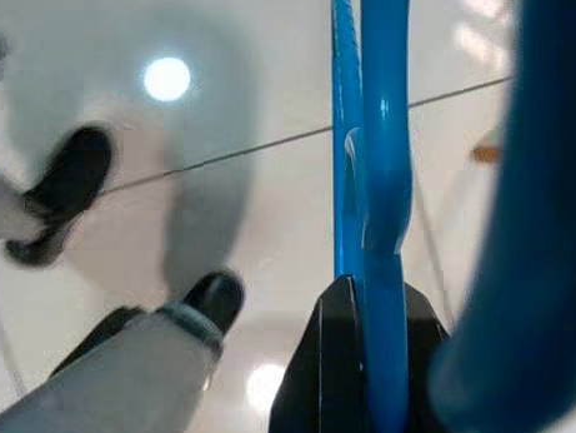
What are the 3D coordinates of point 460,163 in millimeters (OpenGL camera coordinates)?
(218, 67, -632)

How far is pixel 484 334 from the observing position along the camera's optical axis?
0.064 metres

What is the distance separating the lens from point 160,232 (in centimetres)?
64.7

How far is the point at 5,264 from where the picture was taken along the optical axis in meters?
0.646

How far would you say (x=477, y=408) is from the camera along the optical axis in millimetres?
65

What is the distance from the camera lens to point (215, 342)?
412 millimetres

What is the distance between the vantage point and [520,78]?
0.209 ft

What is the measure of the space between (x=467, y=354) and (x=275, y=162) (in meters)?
0.578

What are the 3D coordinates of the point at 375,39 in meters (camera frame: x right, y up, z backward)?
(0.011, 0.023, -0.066)

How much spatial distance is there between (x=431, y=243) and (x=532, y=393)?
599 mm

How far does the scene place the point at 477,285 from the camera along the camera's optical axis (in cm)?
6.8

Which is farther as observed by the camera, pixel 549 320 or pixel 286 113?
pixel 286 113

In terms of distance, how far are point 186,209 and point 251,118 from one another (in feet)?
0.457

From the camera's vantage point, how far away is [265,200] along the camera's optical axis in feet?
2.100

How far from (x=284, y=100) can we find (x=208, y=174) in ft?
0.431

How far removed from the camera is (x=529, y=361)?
2.42 inches

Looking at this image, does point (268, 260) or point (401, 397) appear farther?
point (268, 260)

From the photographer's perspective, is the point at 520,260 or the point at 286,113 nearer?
the point at 520,260

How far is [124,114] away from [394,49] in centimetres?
62.2

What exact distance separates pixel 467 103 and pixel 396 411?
0.624 metres

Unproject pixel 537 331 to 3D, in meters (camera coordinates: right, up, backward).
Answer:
(0.030, -0.014, -0.060)
